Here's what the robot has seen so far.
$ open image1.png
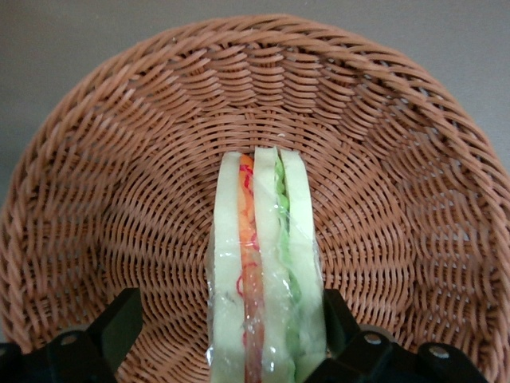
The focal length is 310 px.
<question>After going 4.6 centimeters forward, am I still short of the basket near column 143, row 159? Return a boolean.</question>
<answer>true</answer>
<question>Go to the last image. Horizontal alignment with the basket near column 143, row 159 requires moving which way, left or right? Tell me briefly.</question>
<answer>left</answer>
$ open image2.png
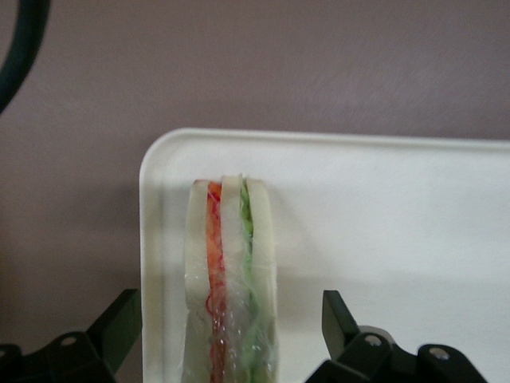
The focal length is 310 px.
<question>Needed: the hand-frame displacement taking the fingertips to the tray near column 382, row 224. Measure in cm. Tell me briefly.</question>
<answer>Should be 9.3 centimeters right, 2.7 centimeters up and 4.0 centimeters forward.</answer>
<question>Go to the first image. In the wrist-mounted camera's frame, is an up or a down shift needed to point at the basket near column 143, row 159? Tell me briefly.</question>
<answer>In the picture, up.</answer>
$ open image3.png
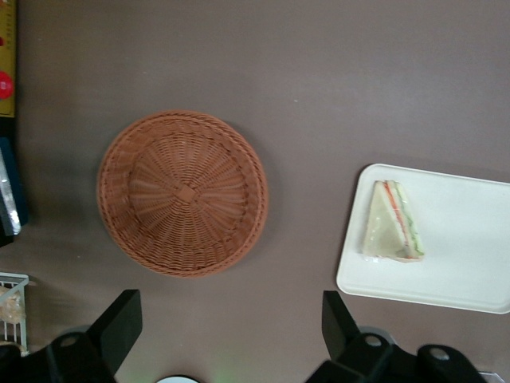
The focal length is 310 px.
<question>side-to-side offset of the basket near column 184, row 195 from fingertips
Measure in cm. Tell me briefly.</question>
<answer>11.9 centimeters left, roughly.</answer>
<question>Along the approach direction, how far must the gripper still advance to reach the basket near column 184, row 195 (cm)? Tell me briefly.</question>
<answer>Roughly 41.0 centimeters ahead of the tips.</answer>
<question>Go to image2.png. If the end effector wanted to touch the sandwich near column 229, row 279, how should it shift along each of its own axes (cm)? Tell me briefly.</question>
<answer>Should be 0.2 centimeters left, 0.9 centimeters up and 0.1 centimeters back.</answer>
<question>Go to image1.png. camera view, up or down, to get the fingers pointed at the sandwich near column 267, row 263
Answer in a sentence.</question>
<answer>It's up.</answer>
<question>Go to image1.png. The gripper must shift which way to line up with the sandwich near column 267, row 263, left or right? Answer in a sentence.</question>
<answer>That's right.</answer>
